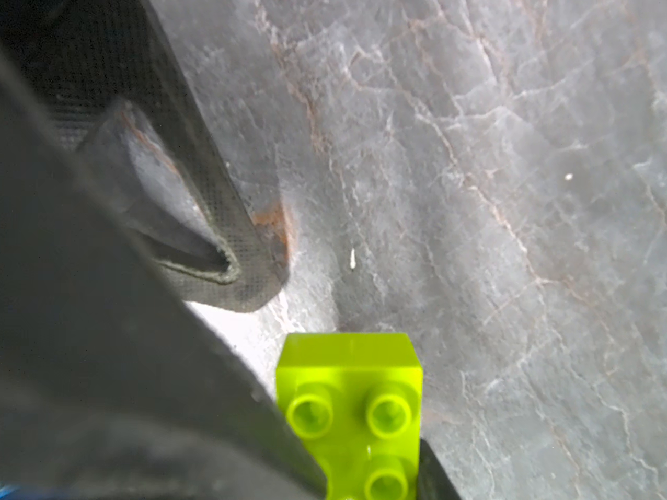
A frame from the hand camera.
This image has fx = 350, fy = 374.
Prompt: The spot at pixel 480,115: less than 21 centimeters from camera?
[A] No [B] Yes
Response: B

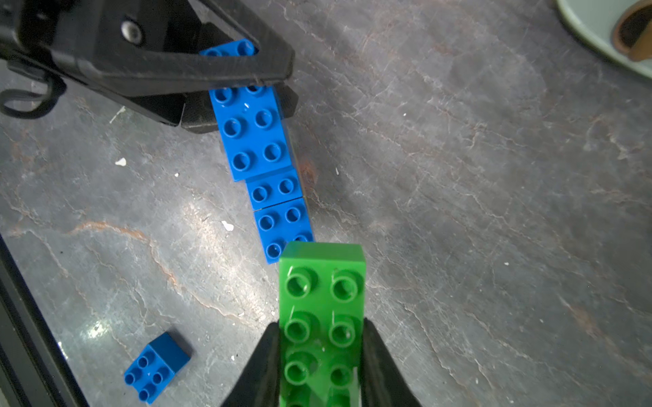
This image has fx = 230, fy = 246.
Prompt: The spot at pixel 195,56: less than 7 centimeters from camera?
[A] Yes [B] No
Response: B

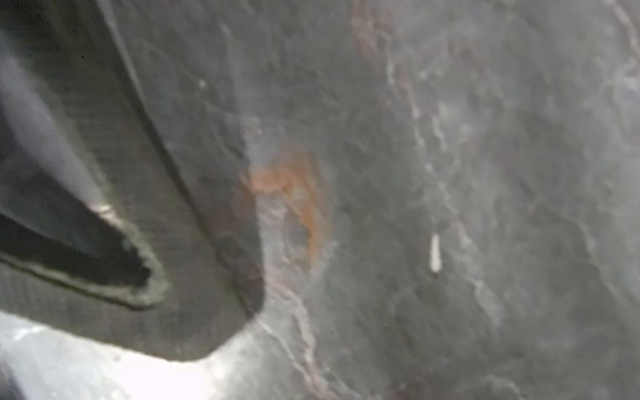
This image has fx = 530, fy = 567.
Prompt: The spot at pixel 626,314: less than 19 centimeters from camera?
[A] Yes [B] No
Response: A

